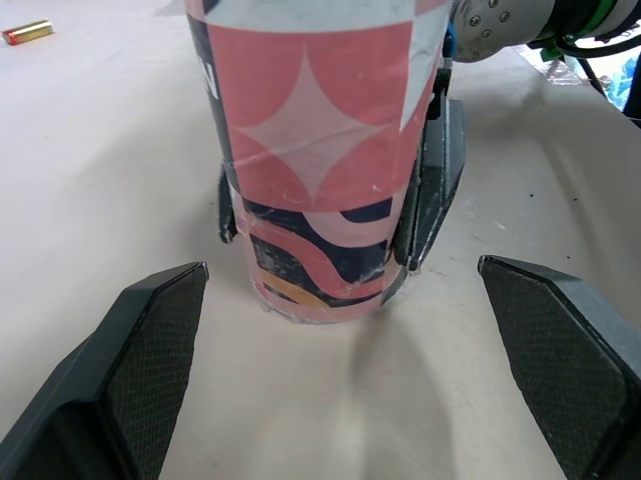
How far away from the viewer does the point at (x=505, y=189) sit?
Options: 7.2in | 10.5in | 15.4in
7.2in
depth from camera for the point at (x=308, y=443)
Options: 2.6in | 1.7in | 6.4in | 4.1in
4.1in
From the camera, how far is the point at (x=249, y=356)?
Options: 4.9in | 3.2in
4.9in
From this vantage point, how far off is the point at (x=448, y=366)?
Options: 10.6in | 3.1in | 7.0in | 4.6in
4.6in
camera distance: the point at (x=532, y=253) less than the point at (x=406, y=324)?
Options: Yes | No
No
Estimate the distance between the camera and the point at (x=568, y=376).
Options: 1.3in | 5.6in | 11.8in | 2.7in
2.7in
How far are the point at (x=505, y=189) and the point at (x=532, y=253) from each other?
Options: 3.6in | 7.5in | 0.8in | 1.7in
1.7in
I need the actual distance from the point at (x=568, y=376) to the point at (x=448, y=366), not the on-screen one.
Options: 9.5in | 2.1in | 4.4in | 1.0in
2.1in
